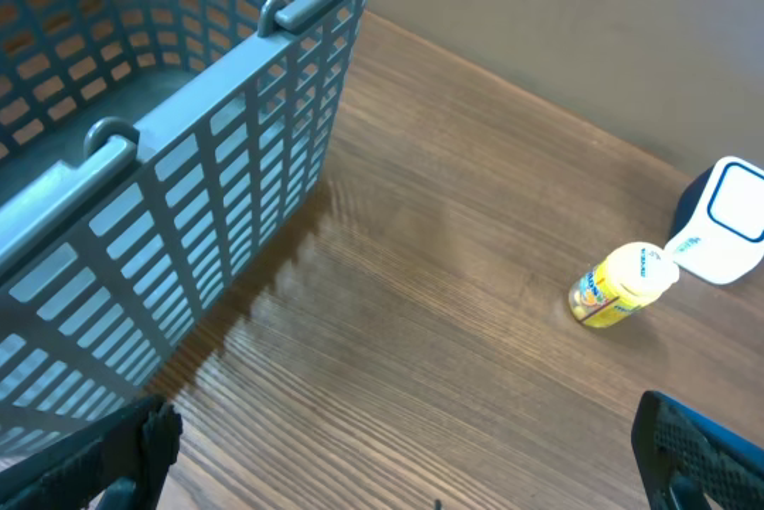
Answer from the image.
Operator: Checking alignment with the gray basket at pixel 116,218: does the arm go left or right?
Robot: In the photo, the gray basket at pixel 116,218 is found to the left of the gripper.
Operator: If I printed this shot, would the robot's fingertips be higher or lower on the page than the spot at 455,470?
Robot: In the shot, the robot's fingertips appear higher than the spot at 455,470.
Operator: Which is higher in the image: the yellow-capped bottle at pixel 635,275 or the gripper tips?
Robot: The yellow-capped bottle at pixel 635,275 is higher in the image.
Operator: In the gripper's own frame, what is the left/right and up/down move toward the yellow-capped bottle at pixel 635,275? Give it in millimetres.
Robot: The sideways and vertical offset from the gripper's axis to the yellow-capped bottle at pixel 635,275 is 207 mm right and 124 mm down.
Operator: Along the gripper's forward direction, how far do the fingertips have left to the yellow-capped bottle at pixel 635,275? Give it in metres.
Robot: Along the tool axis, the yellow-capped bottle at pixel 635,275 sits beyond the tool tip by 0.290 m.
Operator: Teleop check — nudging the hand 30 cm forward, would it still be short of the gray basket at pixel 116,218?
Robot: no
